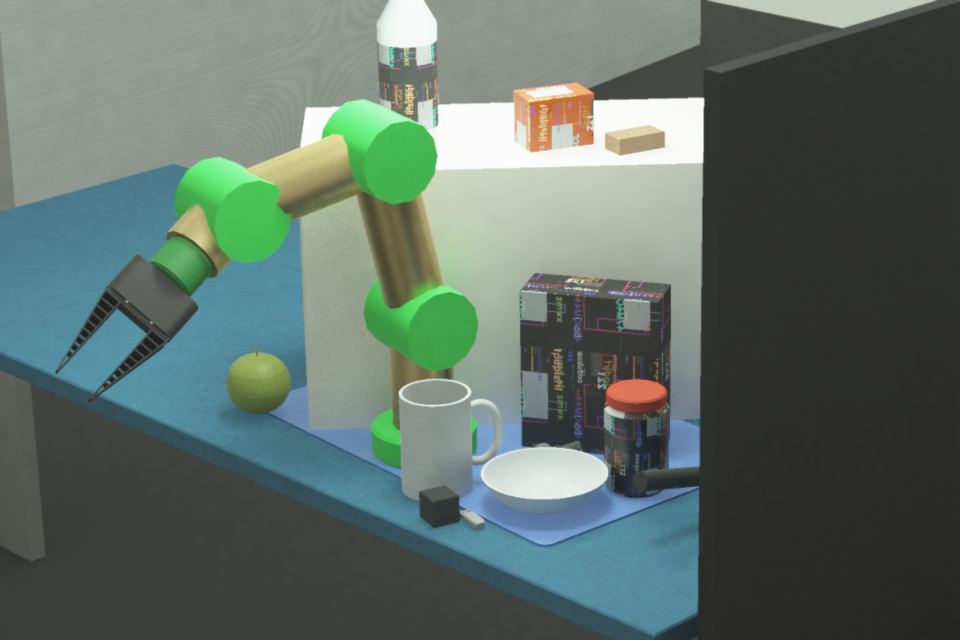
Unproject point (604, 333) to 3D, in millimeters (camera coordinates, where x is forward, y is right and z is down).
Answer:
(2914, 140, 15)

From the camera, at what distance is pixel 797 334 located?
2.462 meters

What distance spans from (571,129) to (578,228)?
0.120 m

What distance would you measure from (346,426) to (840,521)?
0.698m

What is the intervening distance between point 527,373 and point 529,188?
210 millimetres

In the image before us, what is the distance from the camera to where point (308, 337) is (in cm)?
301.2

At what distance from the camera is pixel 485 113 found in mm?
3155

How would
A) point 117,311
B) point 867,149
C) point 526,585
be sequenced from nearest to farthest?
point 867,149, point 526,585, point 117,311

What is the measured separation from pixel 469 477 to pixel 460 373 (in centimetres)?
19.9

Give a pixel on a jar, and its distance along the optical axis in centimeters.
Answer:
[635,434], 282.1 centimeters

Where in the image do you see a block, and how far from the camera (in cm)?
(439,506), 279.2 cm

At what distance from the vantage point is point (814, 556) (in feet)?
8.433

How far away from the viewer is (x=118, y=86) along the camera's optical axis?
6.080 meters

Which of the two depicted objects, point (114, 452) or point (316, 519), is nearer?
point (316, 519)

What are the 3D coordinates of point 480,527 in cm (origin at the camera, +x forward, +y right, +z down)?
(279.1, 0.1, 22.3)

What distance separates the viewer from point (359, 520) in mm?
2859

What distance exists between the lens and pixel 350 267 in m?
2.983

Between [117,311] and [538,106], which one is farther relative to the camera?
[117,311]

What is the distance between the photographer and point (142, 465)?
202.30 inches
